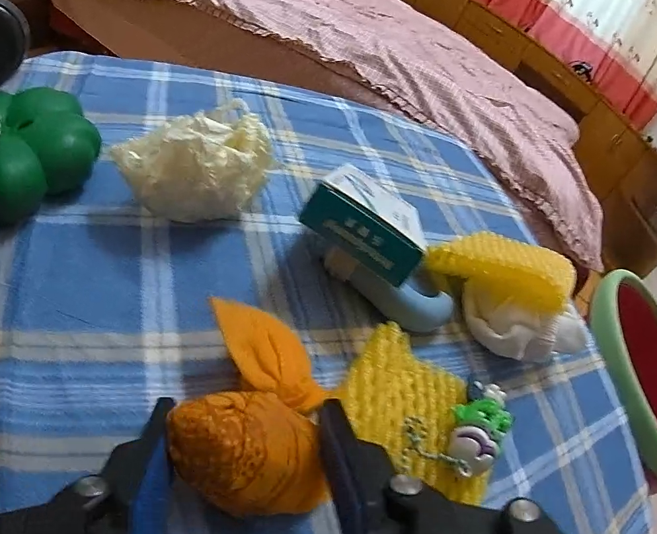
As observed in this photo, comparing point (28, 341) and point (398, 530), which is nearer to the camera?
point (398, 530)

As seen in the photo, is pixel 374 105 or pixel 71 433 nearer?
pixel 71 433

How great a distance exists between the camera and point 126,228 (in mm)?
158

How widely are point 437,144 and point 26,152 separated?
13.36 inches

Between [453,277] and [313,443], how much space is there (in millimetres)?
143

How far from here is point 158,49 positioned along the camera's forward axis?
0.936m

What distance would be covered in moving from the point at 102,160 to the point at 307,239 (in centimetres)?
11.2

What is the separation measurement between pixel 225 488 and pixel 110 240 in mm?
111

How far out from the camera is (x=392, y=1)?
1800 millimetres

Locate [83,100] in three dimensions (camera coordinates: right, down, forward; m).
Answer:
(-0.146, -0.109, 0.204)

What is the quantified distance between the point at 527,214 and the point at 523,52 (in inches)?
97.94

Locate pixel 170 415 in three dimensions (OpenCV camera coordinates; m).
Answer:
(-0.042, 0.040, 0.099)

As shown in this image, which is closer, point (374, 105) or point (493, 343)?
point (493, 343)

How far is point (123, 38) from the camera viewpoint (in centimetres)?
98.0

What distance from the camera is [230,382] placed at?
5.32 inches

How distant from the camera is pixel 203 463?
9.2 cm

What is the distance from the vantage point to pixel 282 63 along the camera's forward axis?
2.587 feet

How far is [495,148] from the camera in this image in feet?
2.321

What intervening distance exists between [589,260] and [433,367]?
2.286 ft

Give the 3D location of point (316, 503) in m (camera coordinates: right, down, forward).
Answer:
(-0.001, 0.071, 0.109)

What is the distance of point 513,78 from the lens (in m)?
1.652

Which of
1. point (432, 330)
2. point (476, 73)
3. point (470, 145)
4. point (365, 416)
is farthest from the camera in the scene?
point (476, 73)

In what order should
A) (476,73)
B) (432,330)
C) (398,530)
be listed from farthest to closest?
(476,73) → (432,330) → (398,530)
